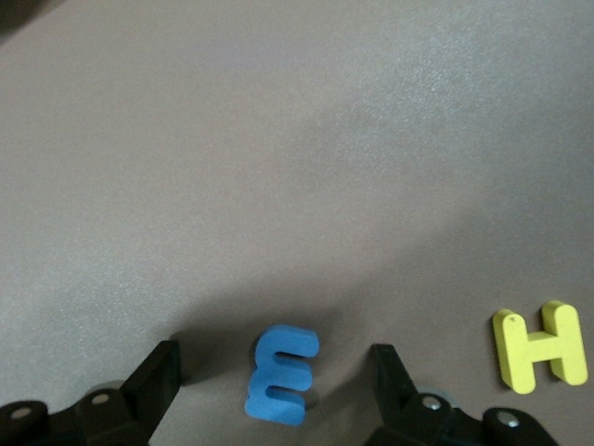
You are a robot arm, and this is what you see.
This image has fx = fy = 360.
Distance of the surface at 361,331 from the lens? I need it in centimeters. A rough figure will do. 15 centimeters
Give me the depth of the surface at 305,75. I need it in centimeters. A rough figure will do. 15 centimeters
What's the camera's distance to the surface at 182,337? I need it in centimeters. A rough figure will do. 15 centimeters
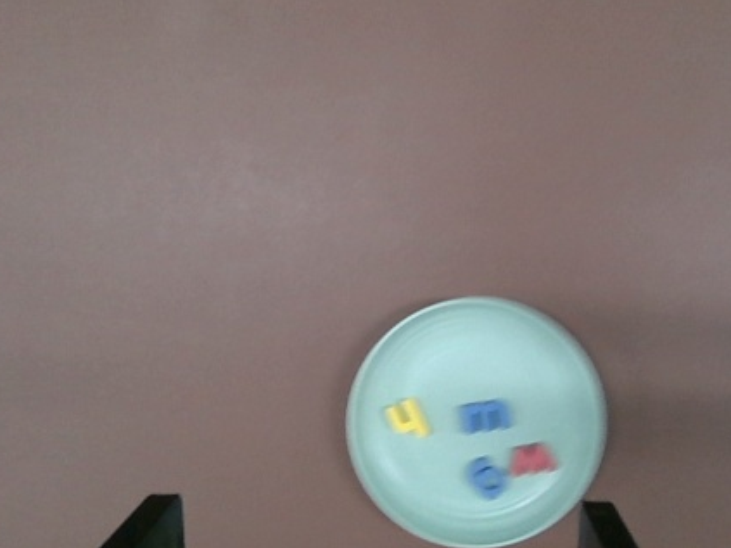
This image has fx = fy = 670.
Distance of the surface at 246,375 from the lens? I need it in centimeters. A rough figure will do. 57 centimeters
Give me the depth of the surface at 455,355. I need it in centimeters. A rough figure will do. 54 centimeters
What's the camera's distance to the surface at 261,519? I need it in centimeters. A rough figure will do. 57 centimeters
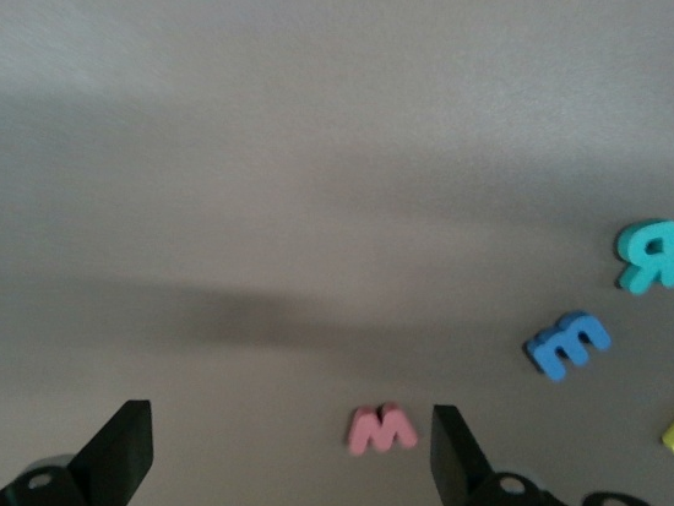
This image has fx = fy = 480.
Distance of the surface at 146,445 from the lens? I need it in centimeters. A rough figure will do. 14 centimeters
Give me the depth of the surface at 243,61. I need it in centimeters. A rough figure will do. 21 centimeters
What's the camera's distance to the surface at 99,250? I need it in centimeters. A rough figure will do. 23 centimeters
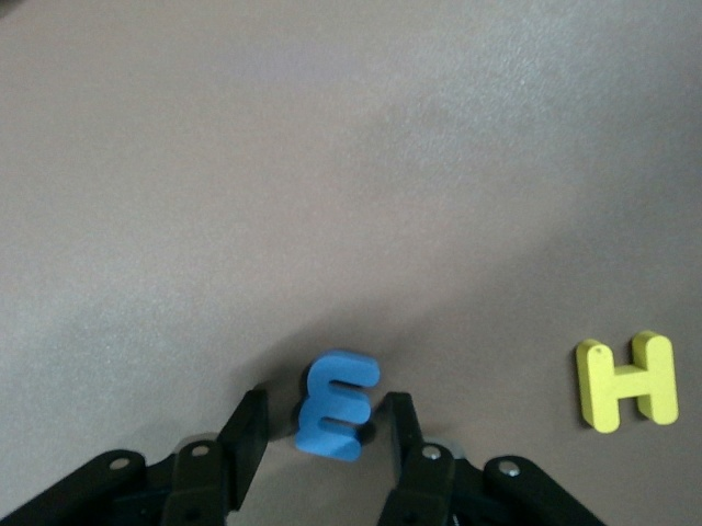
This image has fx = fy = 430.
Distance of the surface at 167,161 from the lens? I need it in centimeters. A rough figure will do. 15 centimeters
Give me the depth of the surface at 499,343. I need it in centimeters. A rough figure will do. 15 centimeters
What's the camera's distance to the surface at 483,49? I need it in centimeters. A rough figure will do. 14 centimeters
